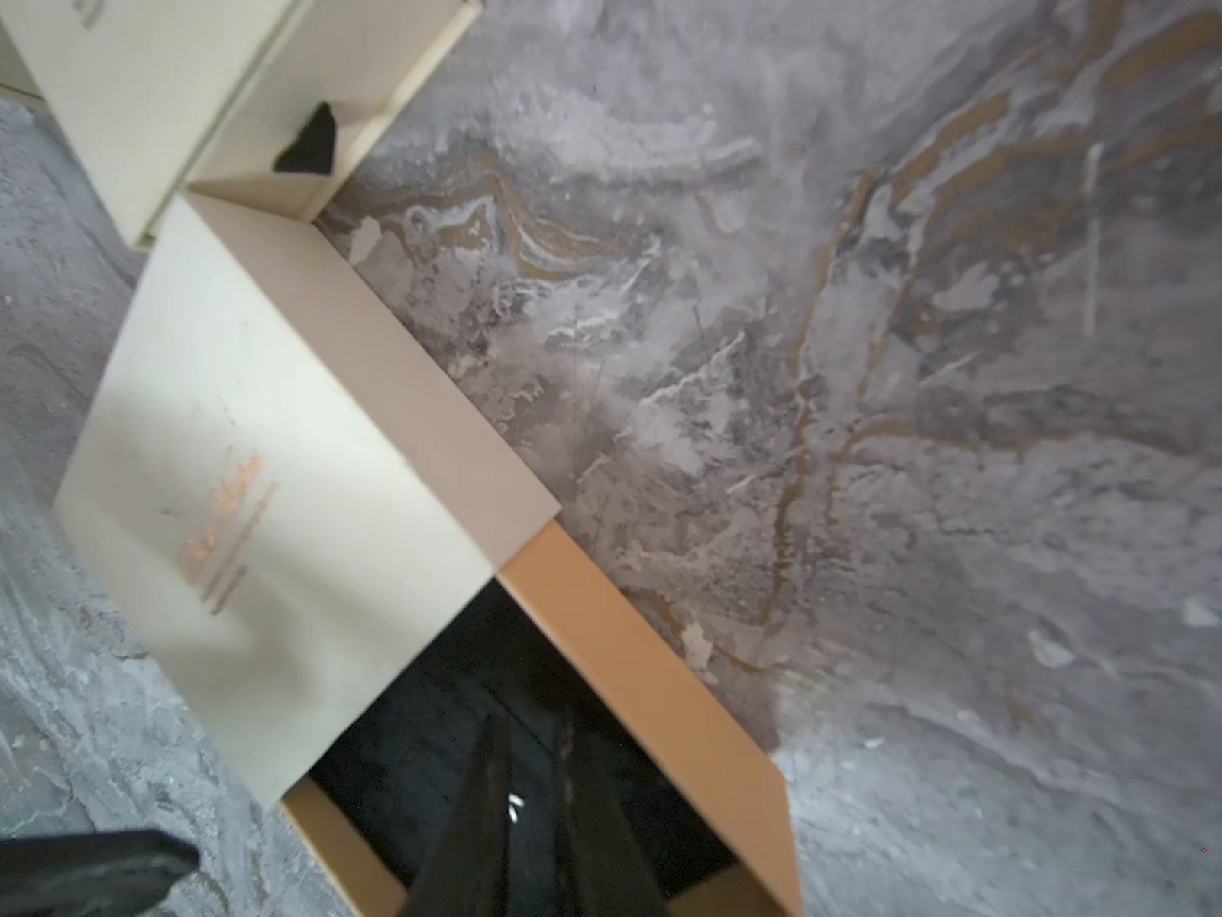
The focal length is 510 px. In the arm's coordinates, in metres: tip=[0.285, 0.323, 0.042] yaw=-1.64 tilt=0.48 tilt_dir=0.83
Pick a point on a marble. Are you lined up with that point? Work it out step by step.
Marble: pixel (853, 281)
Spot straight below the gripper: (556, 715)
Error right in the picture ≈ 0.047 m
Error up in the picture ≈ 0.079 m
Picture right, in the arm's axes = (cos(yaw), sin(yaw)) = (cos(-1.64), sin(-1.64)) = (-0.069, -0.998)
Picture up, in the arm's axes = (-sin(yaw), cos(yaw)) = (0.998, -0.069)
Move = error right × picture right + error up × picture up = 0.047 × (-0.069, -0.998) + 0.079 × (0.998, -0.069) = (0.076, -0.052) m
Target = tip + move = (0.285, 0.323) + (0.076, -0.052) = (0.361, 0.271) m
Length of the move = √(0.076² + (-0.052)²) = 0.092 m
Lined up (within 0.02 m)? 0.092 ≥ 0.02, so no
